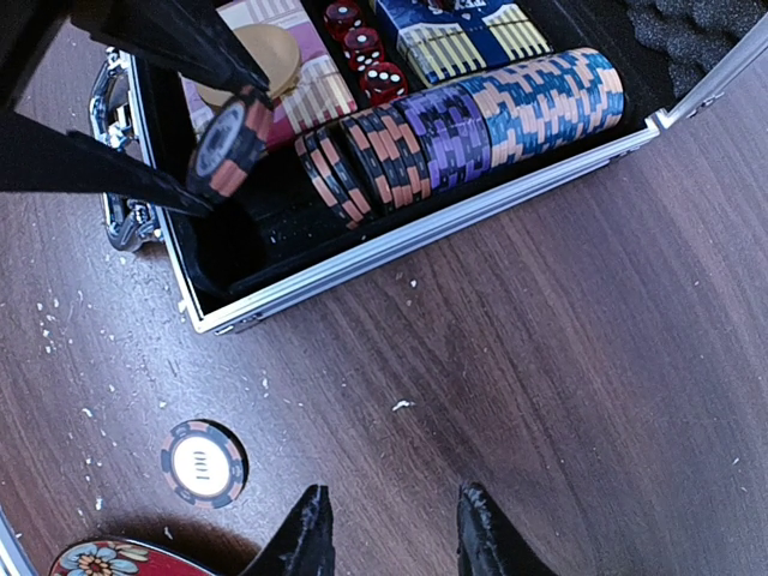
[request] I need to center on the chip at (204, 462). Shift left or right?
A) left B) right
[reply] A)
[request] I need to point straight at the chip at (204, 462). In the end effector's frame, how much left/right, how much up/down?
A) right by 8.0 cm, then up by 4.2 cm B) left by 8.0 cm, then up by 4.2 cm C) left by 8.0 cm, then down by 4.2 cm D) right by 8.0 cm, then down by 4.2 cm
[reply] C)
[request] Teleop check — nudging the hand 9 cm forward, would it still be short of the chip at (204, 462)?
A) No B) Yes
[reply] A)
